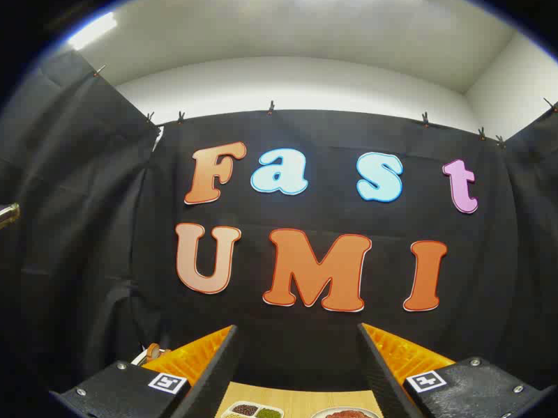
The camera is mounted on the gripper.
If I'm looking through this camera, how far away is the spot at pixel column 310, row 365?
(a) 98.6 cm
(b) 43.1 cm
(c) 149.1 cm
(d) 65.2 cm
d
What depth does the camera see the spot at pixel column 250, row 156 at?
(a) 51.7 cm
(b) 96.3 cm
b
Estimate how far from the lens the spot at pixel column 296, row 90 is.
(a) 23.4 cm
(b) 51.2 cm
(c) 244.7 cm
(d) 112.0 cm
d
Does the spot at pixel column 141, row 327 or the spot at pixel column 160, row 104 sit farther from the camera?
(a) the spot at pixel column 160, row 104
(b) the spot at pixel column 141, row 327
a
